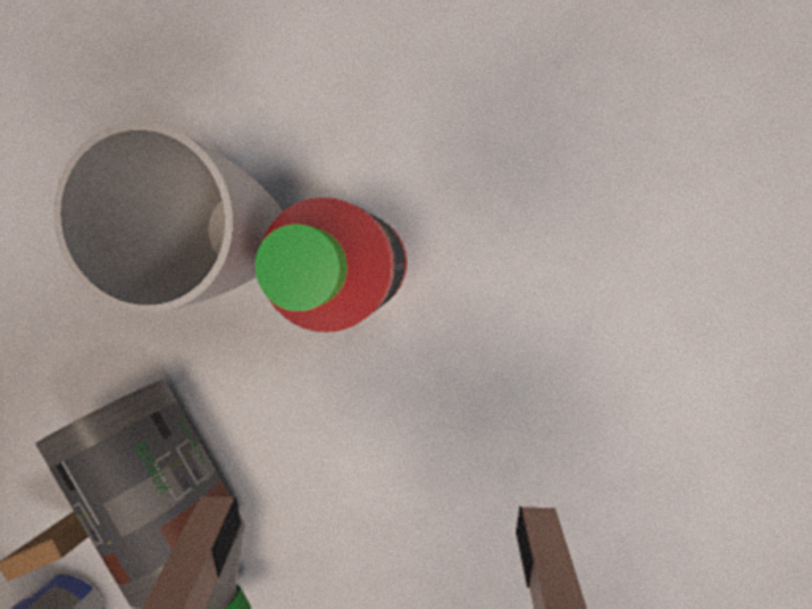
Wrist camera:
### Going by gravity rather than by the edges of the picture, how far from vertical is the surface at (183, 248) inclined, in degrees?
Approx. 10°.

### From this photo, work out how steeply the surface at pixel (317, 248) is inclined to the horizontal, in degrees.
Approx. 0°.

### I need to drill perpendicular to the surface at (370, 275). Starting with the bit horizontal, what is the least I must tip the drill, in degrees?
Approx. 33°.

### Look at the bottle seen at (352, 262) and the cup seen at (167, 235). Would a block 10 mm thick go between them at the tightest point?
No.

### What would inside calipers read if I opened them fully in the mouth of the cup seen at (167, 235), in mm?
Approx. 68 mm.

